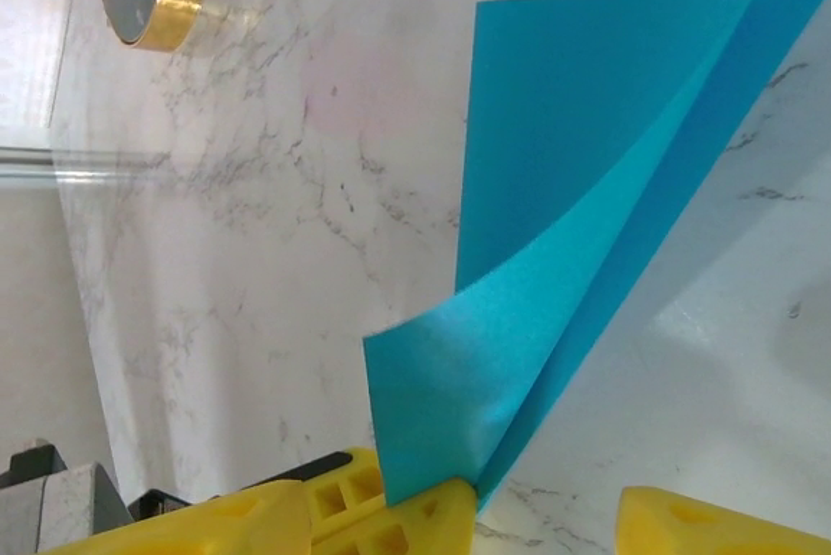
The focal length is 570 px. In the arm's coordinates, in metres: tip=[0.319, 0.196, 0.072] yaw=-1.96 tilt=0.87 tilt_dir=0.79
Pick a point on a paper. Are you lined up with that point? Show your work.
Paper: at (609, 98)
Spot straight below the gripper: (654, 426)
Offset right in the picture ~ -0.012 m
Offset up in the picture ~ 0.075 m
Picture right, in the arm's axes = (cos(yaw), sin(yaw)) = (cos(-1.96), sin(-1.96)) = (-0.379, -0.925)
Picture up, in the arm's axes = (-sin(yaw), cos(yaw)) = (0.925, -0.379)
Move = offset right * picture right + offset up * picture up = -0.012 * (-0.379, -0.925) + 0.075 * (0.925, -0.379) = (0.074, -0.017) m
Goal = tip + move = (0.319, 0.196) + (0.074, -0.017) = (0.393, 0.179) m
Distance to move = sqrt(0.074**2 + (-0.017)**2) = 0.076 m
Lined up (within 0.02 m)? 0.076 >= 0.02, so no
